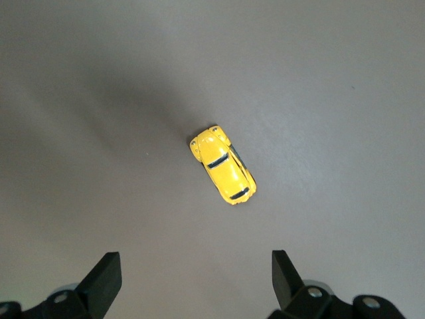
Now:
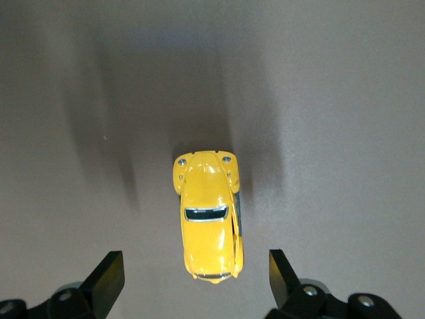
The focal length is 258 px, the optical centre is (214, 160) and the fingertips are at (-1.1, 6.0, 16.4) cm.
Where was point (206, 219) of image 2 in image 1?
[219, 163]
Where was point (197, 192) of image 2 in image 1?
[208, 153]
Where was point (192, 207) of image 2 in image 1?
[209, 162]
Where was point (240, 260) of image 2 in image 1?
[251, 179]
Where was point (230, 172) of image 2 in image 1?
[219, 134]
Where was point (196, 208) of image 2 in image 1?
[212, 161]
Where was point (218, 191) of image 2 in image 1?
[218, 146]
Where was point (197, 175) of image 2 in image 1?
[204, 145]
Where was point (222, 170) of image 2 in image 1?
[215, 136]
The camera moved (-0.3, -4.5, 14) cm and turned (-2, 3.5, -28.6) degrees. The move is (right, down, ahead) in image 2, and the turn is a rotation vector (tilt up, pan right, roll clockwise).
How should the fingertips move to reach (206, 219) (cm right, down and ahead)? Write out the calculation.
Match in image 1: (219, 163)
Lens distortion: small
With the camera's turn undone = (219, 163) rotated by (2, -3.5, 28.6) degrees = (204, 153)
Shift in y = 153 - 219 = -66 px
Pixels from centre = 153 - 160 = -7 px
Depth = (focal length * move down - pixels from centre * move ahead) / shift = (258 * (-4.5) - (-7) * 14) / (-66) = (-1161 - (-98)) / (-66) = -1063 / (-66) = 16.1 cm
Right of the camera = (x - centre x) * depth / focal length = (206 - 214) * 16.1 / 258 = -0.5 cm
Down from the camera = (y - centre y) * depth / focal length = (219 - 160) * 16.1 / 258 = 3.7 cm
Offset = (right, down, depth) - fingertips = (-0.5, 3.7, 16.1) - (-1.1, 6.0, 16.4) = (0.6, -2.3, -0.3) cm
Between the fingers? no
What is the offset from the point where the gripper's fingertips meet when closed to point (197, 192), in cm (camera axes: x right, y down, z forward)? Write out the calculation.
Match in image 1: (208, 153)
Lens distortion: small
With the camera's turn undone = (208, 153) rotated by (2, -3.5, 28.6) degrees = (199, 138)
Shift in y = 138 - 192 = -54 px
Pixels from centre = 138 - 160 = -22 px
Depth = (focal length * move down - pixels from centre * move ahead) / shift = (258 * (-4.5) - (-22) * 14) / (-54) = (-1161 - (-308)) / (-54) = -853 / (-54) = 15.8 cm
Right of the camera = (x - centre x) * depth / focal length = (197 - 214) * 15.8 / 258 = -1.0 cm
Down from the camera = (y - centre y) * depth / focal length = (192 - 160) * 15.8 / 258 = 2.0 cm
Offset = (right, down, depth) - fingertips = (-1.0, 2.0, 15.8) - (-1.1, 6.0, 16.4) = (0.1, -4.0, -0.6) cm
Between the fingers? no
